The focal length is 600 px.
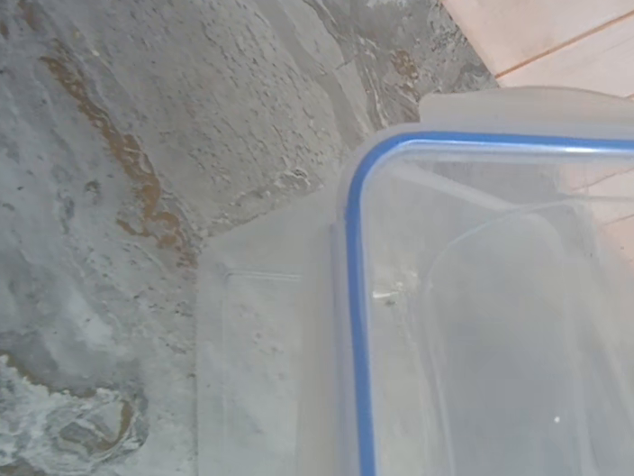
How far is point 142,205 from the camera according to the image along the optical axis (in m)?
0.22

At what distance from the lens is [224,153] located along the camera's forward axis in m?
0.25

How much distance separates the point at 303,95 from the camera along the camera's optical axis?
11.05 inches

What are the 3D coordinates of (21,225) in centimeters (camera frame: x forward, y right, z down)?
(19.4, -7.9, -0.2)

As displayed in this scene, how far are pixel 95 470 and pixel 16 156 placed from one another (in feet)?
0.28

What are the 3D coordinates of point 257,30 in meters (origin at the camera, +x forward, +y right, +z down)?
(0.269, -0.021, -0.080)

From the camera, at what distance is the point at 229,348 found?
0.23 meters

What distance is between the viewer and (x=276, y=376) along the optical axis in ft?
0.79

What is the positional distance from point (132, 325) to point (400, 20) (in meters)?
0.22

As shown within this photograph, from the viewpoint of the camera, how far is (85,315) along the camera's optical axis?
200mm

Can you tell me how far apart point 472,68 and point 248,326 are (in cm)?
24.5

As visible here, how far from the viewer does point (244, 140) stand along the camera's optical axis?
25.3cm

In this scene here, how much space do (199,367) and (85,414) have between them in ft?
0.12

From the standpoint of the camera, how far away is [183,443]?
0.691 feet

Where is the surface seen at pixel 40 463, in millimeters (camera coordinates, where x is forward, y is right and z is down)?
(183, -71, 58)

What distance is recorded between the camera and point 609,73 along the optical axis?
1.413 feet

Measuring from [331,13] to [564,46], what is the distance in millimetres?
213
